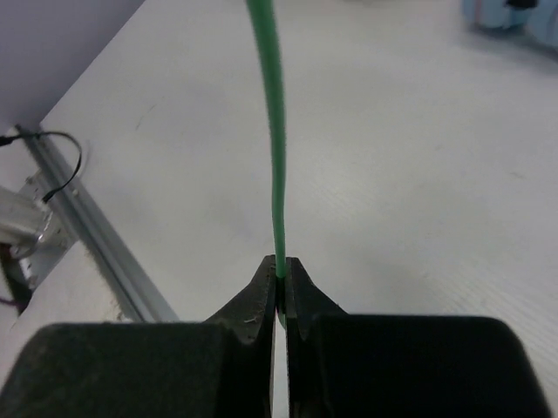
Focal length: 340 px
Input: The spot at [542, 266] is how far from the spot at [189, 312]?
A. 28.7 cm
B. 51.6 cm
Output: A
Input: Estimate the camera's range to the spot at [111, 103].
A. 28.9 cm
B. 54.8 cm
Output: B
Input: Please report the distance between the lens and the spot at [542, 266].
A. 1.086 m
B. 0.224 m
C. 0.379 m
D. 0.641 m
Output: B
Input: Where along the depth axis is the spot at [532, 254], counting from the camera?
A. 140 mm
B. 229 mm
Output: B
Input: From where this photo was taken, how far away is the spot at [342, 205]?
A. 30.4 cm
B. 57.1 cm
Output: A
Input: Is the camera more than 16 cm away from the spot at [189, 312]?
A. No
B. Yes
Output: B
